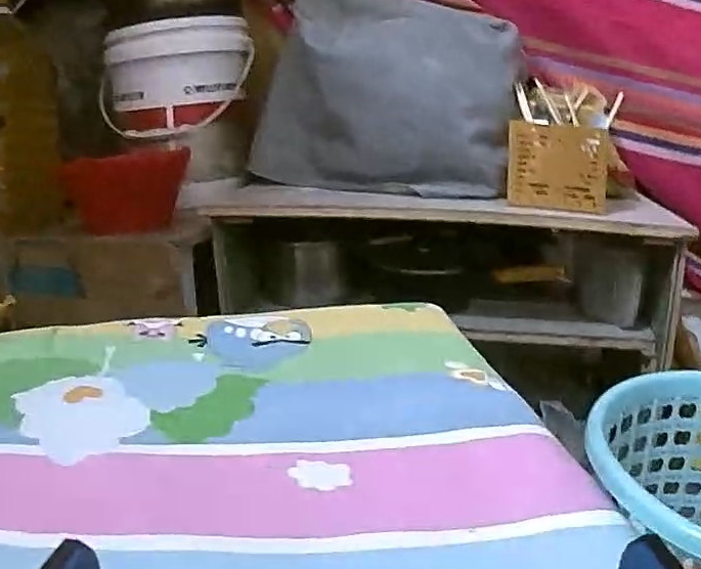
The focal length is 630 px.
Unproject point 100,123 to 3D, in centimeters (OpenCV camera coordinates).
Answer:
(-51.3, -34.3, 120.9)

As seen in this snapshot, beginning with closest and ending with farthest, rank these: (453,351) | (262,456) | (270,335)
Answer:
(262,456), (453,351), (270,335)

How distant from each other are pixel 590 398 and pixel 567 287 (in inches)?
9.96

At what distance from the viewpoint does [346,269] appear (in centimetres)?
110.0

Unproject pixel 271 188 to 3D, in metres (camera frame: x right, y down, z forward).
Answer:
(-0.142, -0.174, 1.131)

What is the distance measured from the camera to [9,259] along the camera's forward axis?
958mm

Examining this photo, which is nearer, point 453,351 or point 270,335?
point 453,351

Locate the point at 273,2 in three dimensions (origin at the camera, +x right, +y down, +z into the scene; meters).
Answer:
(-0.166, -0.621, 1.280)

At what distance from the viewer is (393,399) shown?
1.549 ft

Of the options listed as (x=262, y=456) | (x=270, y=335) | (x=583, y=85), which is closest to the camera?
(x=262, y=456)

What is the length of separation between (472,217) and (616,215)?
0.230m

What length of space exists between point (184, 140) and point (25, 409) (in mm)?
767

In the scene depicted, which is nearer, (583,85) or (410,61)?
(410,61)

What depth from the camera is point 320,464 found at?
0.391 m

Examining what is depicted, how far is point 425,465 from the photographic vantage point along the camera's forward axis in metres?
0.383

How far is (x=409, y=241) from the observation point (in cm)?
108.8

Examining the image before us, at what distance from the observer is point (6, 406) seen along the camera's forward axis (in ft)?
1.549

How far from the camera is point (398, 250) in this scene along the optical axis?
3.510ft

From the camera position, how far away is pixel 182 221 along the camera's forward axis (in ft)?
3.401

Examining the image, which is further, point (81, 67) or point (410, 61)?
point (81, 67)

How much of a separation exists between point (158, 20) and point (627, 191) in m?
0.913

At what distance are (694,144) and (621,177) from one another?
24.1cm

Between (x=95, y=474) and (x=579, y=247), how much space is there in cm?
86.6
